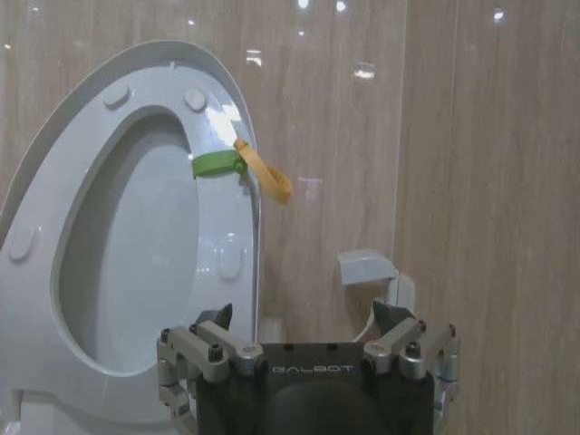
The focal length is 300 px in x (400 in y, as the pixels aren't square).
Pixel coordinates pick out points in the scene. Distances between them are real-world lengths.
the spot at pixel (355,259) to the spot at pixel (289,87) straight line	36.1 centimetres
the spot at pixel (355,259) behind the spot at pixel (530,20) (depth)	22.3 centimetres
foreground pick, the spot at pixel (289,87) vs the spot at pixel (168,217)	the spot at pixel (168,217)
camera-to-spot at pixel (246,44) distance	72.8 centimetres
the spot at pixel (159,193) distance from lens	46.8 centimetres
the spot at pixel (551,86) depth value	31.2 centimetres
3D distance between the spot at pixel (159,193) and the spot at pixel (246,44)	40.8 centimetres
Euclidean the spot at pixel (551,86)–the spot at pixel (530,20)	8.5 centimetres
